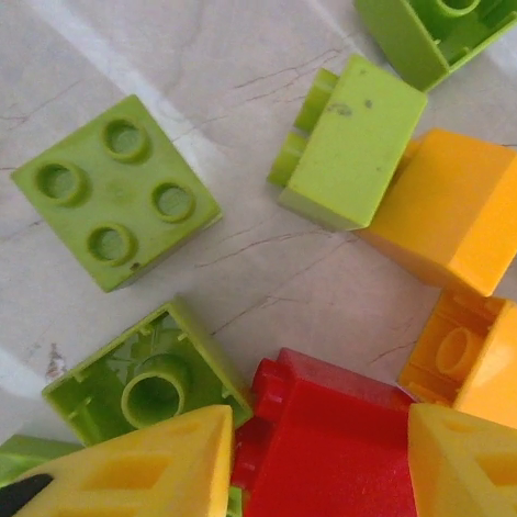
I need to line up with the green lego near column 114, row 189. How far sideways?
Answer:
Around 4.4 cm to the left.
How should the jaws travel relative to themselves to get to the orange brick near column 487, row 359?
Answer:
The fingertips need to go 3.8 cm to the right, 1.1 cm up and 0.9 cm forward.
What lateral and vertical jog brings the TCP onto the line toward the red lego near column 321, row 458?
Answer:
Jog 0.0 cm to the right and 0.4 cm down.
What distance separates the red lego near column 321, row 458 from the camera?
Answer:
Its depth is about 9.0 cm.
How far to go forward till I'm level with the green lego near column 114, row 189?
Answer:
2.1 cm forward.
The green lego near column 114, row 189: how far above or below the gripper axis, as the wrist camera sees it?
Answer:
Roughly 4.7 cm up.
